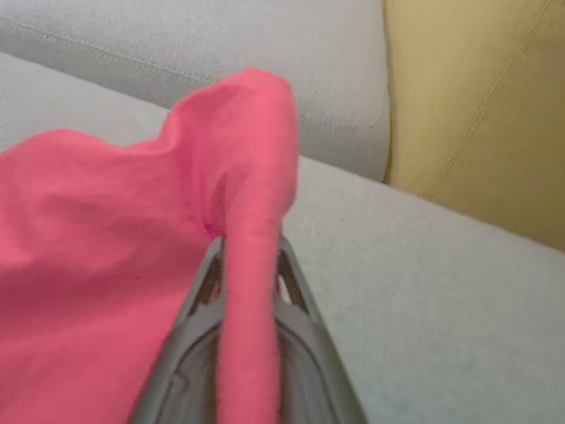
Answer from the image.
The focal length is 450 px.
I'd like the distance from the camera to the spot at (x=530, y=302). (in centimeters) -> Looks like 28.9 centimeters.
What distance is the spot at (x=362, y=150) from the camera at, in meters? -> 0.539 meters or so.
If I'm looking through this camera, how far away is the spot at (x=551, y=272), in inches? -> That's 13.2 inches.
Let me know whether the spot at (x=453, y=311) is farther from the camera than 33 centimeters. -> no
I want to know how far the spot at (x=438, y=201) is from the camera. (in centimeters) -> Estimated at 50.1 centimeters.
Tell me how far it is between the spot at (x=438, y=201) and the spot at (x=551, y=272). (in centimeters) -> My estimate is 17.6 centimeters.
